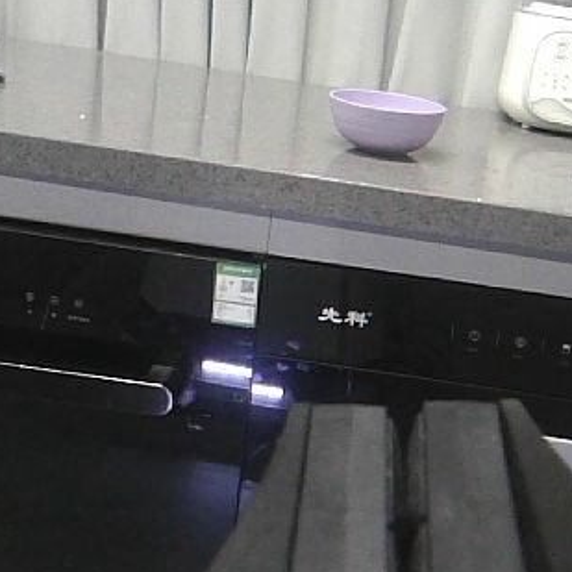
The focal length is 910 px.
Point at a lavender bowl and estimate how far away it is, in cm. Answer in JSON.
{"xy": [376, 121], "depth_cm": 98.6}
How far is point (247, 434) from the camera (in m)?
0.973
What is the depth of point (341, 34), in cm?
149.3
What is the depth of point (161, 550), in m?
1.014
